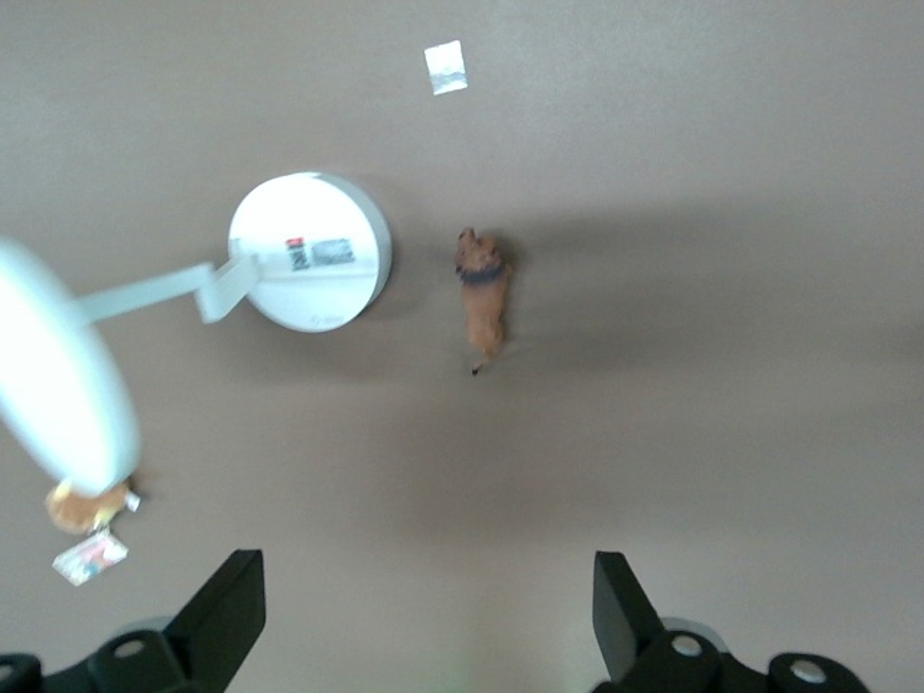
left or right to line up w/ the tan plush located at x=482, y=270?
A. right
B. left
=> A
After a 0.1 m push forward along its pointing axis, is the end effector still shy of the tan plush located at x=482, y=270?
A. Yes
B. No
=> A
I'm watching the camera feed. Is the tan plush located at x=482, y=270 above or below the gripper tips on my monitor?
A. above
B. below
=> A
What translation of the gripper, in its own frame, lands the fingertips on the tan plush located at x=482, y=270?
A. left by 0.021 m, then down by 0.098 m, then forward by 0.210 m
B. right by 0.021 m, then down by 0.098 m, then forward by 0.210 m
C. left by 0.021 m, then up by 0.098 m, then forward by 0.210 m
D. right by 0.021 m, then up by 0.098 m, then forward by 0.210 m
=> D
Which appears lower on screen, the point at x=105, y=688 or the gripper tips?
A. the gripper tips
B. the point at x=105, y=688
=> B
